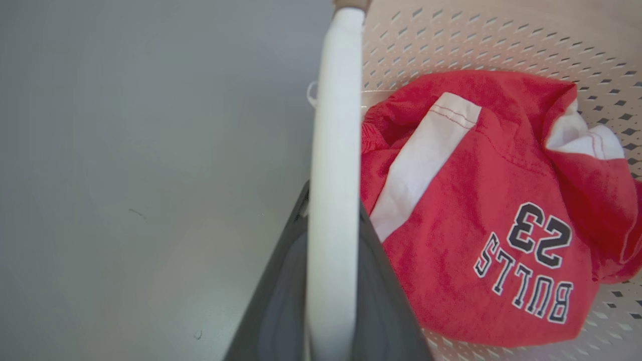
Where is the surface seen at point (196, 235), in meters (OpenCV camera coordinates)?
(-0.093, 0.047, 0.183)

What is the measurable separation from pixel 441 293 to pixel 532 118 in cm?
13.0

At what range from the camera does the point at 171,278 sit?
176 millimetres

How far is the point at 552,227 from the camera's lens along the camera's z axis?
0.132 meters

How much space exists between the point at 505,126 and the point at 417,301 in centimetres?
11.8

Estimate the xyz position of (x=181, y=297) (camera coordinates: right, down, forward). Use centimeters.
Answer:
(-10.0, 9.1, 17.4)

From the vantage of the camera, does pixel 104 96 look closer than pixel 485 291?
No

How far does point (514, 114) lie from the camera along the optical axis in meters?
0.155

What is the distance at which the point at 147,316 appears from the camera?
0.169 meters

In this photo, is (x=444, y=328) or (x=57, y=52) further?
(x=57, y=52)

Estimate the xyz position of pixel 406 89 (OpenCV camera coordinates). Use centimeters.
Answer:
(5.9, -5.7, 16.8)

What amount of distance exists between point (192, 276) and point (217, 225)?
4.0cm

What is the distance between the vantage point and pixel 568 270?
0.412 ft

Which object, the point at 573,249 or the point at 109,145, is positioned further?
the point at 109,145

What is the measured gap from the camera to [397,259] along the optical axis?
0.138 metres

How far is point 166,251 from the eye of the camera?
0.180 m

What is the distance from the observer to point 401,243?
0.457 ft

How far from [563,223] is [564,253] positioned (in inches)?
0.65

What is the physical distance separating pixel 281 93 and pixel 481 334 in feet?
0.681

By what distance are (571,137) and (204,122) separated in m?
0.256

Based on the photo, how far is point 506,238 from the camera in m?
0.133
